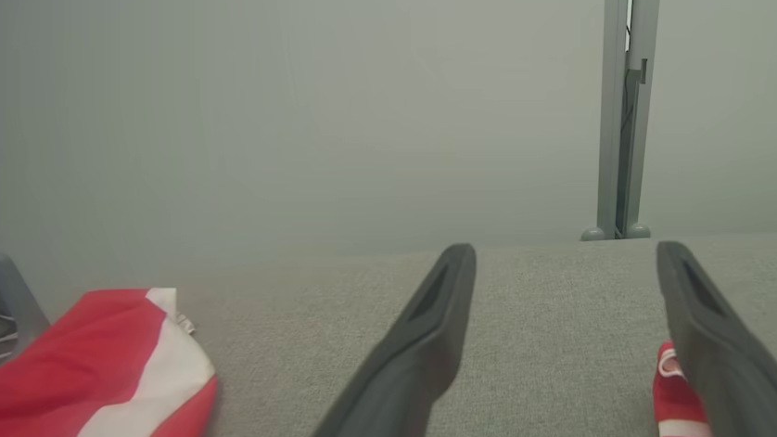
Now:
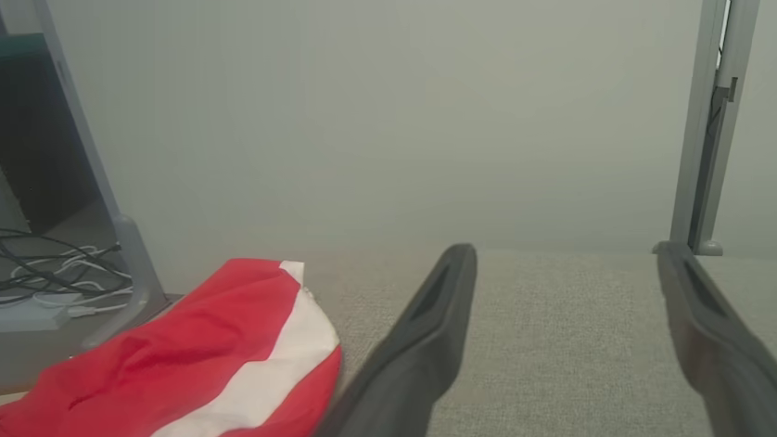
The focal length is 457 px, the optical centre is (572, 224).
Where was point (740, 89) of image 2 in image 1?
[651, 70]
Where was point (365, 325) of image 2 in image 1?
[250, 350]
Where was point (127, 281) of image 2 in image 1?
[12, 325]
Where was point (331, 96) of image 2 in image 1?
[217, 103]
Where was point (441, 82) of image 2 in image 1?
[340, 79]
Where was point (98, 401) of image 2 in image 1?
out of view
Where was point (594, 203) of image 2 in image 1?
[517, 196]
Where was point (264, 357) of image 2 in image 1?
[125, 399]
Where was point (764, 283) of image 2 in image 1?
hidden
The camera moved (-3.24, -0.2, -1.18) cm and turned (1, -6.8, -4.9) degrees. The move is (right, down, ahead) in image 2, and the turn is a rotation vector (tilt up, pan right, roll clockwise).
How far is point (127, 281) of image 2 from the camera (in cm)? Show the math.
Same point in image 1: (12, 325)
Lens distortion: too large to triangulate
Depth ≈ 100.5 cm
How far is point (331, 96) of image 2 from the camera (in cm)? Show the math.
Same point in image 1: (217, 103)
Lens distortion: too large to triangulate
Depth ≈ 66.8 cm
